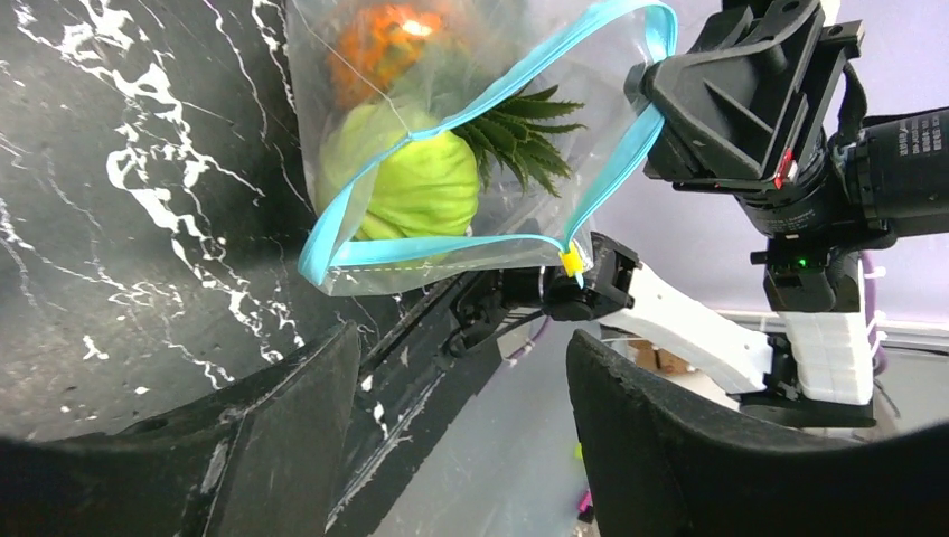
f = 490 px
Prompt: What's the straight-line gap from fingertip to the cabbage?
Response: approx. 4.8 in

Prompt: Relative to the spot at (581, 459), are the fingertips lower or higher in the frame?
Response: higher

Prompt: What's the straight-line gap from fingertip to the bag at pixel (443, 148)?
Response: approx. 5.2 in

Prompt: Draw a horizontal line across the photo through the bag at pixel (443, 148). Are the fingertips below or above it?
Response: below

